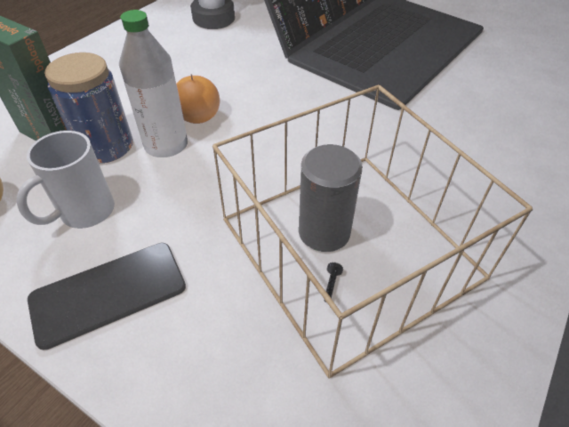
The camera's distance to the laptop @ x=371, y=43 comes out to eight hundred sixty-three millimetres.
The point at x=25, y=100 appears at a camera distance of six hundred sixteen millimetres.
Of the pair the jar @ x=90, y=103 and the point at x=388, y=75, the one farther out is the point at x=388, y=75.
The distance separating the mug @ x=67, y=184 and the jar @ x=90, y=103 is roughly one hundred twenty millimetres.
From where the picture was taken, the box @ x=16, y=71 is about five hundred seventy-three millimetres away.
